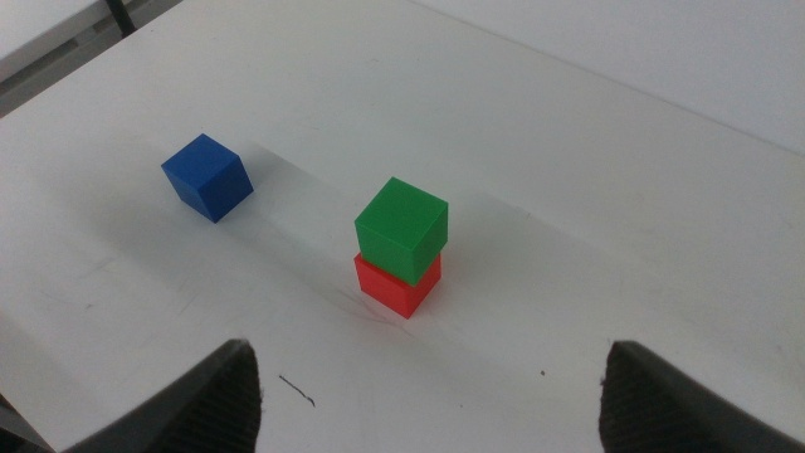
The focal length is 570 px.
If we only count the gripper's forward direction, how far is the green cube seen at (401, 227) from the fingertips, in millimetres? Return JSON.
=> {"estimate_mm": 278}
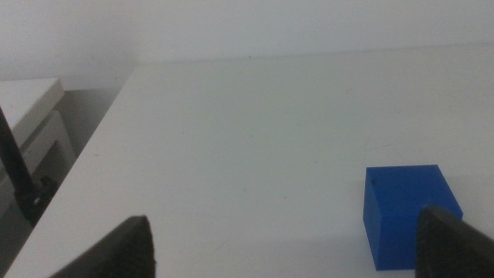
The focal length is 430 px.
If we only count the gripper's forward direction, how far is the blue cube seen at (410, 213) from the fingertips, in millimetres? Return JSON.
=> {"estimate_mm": 135}
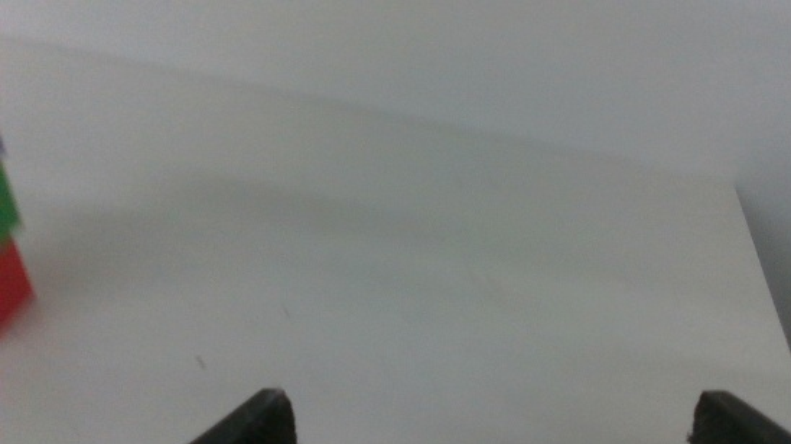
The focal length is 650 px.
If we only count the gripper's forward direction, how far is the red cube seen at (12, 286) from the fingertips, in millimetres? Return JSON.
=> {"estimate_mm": 230}
